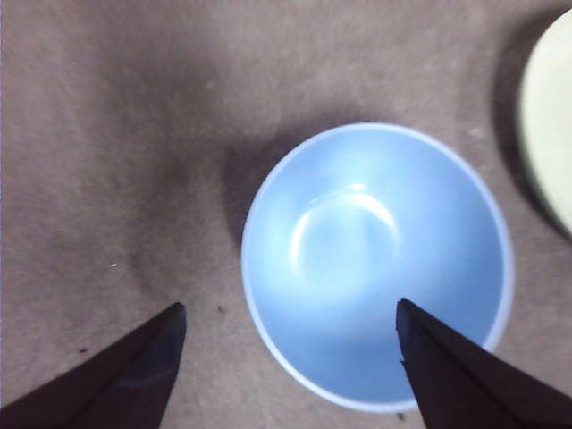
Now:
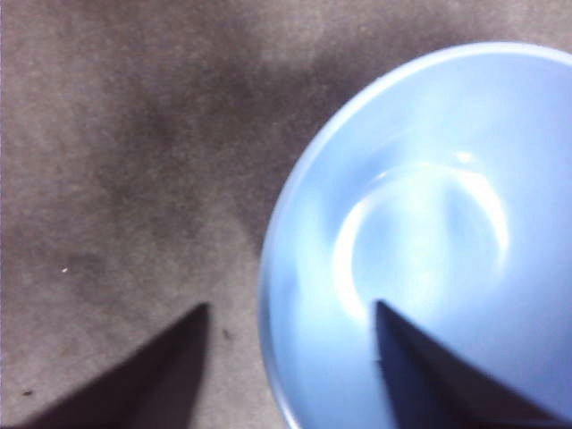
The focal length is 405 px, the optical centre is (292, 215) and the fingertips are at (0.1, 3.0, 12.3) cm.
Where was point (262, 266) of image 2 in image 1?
[242, 254]
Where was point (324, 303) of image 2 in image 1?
[285, 278]
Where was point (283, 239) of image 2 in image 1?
[256, 235]
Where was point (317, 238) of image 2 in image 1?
[279, 235]
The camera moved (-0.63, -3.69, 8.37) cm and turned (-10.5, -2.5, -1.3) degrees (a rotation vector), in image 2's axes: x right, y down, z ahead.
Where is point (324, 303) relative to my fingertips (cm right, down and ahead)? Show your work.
In image 1: (285, 278)
Lens distortion: small
With the camera's turn undone = (285, 278) rotated by (10.5, 2.5, 1.3) degrees = (302, 203)
Shift in y = 203 - 303 = -100 px
Pixels from centre = 203 - 215 = -12 px
Depth = (focal length · move down - pixels from centre · move ahead) / shift = (405 · (-3.69) - (-12) · 8.37) / (-100) = (-1494.45 - (-100.44)) / (-100) = -1394.01 / (-100) = 13.9 cm
Right of the camera = (x - centre x) · depth / focal length = (324 - 292) · 13.9 / 405 = 1.1 cm
Down from the camera = (y - centre y) · depth / focal length = (303 - 215) · 13.9 / 405 = 3.0 cm
Offset = (right, down, depth) - fingertips = (1.1, 3.0, 13.9) - (0.1, 3.0, 12.3) = (1.0, 0.0, 1.6) cm
Would closing now pinch that exact spot? maybe
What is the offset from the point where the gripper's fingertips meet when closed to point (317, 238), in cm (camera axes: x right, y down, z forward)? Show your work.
In image 1: (279, 235)
Lens distortion: small
With the camera's turn undone = (279, 235) rotated by (10.5, 2.5, 1.3) degrees = (297, 160)
Shift in y = 160 - 238 = -78 px
Pixels from centre = 160 - 215 = -55 px
Depth = (focal length · move down - pixels from centre · move ahead) / shift = (405 · (-3.69) - (-55) · 8.37) / (-78) = (-1494.45 - (-460.35)) / (-78) = -1034.1 / (-78) = 13.3 cm
Right of the camera = (x - centre x) · depth / focal length = (317 - 292) · 13.3 / 405 = 0.8 cm
Down from the camera = (y - centre y) · depth / focal length = (238 - 215) · 13.3 / 405 = 0.8 cm
Offset = (right, down, depth) - fingertips = (0.8, 0.8, 13.3) - (0.1, 3.0, 12.3) = (0.7, -2.2, 1.0) cm
Would closing now pinch that exact spot? no
